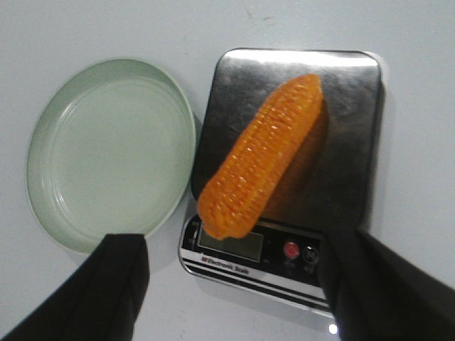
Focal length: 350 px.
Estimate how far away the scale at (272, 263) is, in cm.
27.6
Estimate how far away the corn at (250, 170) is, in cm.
24.9
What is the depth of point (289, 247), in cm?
26.9
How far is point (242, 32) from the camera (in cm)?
35.2
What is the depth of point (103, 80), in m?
0.377
